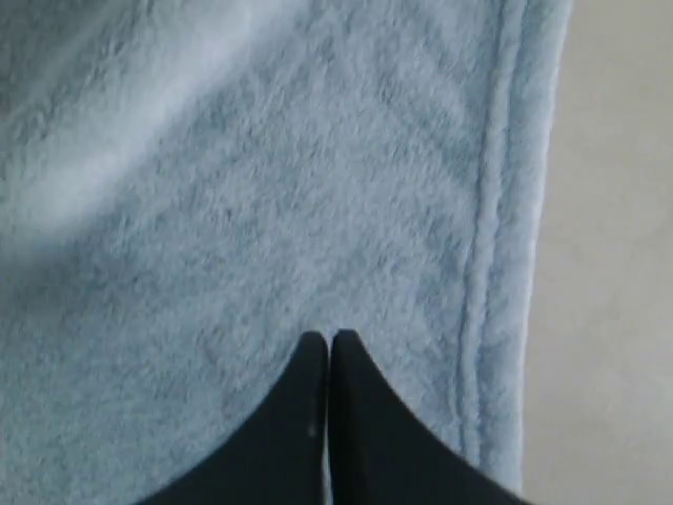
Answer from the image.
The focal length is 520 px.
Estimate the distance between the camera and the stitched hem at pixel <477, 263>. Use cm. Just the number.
15.6
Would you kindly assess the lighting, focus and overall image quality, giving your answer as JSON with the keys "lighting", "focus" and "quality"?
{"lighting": "soft and fairly dim", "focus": "somewhat soft, with the upper left blurry", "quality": "modest, with little fine detail"}
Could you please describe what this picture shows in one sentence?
A soft, fuzzy blue-grey cloth with a seam along its right side lies on a plain beige surface, with two dark pointed gripper fingers reaching in from the bottom.
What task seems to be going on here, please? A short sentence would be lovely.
The gripper seems to be handling a cloth, perhaps to grasp or fold it.
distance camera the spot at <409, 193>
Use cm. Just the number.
15.2
